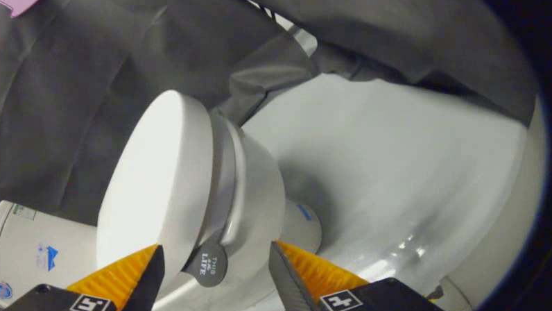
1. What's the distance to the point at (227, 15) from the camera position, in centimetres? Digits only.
64.0
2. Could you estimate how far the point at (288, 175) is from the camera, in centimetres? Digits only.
63.7
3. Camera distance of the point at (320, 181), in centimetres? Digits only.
55.4
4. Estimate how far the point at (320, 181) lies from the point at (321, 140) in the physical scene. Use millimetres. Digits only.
139
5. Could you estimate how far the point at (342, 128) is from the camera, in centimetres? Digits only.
59.0
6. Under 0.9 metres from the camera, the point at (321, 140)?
Yes
